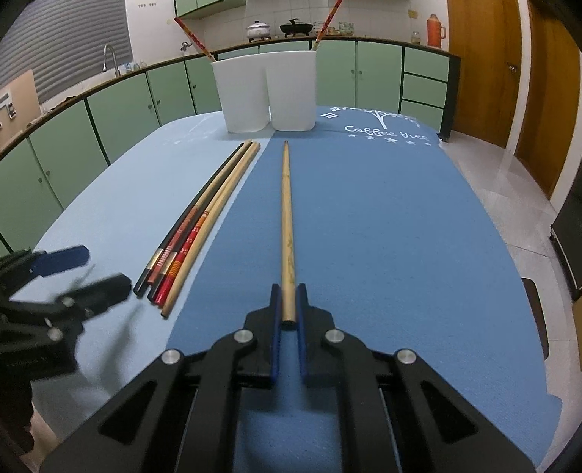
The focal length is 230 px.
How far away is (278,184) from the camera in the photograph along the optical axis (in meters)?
0.216

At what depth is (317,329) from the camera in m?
0.081

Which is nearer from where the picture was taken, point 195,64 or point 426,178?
point 426,178

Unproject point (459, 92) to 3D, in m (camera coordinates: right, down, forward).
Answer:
(1.685, -1.429, 1.511)

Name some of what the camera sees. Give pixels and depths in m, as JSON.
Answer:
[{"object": "white holder", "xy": [266, 93], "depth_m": 0.294}, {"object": "plain wooden chopstick", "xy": [286, 215], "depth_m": 0.173}]

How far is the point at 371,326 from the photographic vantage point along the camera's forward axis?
0.113 meters

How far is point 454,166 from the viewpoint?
0.236 metres

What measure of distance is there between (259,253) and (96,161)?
61.02 inches

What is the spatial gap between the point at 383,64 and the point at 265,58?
5.565 feet

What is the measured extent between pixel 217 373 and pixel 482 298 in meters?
0.161

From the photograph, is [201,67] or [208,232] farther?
[201,67]

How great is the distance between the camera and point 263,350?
0.231 feet

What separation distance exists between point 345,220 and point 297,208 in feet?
0.132

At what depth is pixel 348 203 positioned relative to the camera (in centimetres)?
19.0

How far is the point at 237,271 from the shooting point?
146mm

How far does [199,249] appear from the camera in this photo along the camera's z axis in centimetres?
16.1

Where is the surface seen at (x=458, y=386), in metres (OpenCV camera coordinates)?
(0.089, 0.079, 0.079)

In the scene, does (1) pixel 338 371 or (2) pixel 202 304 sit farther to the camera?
(2) pixel 202 304
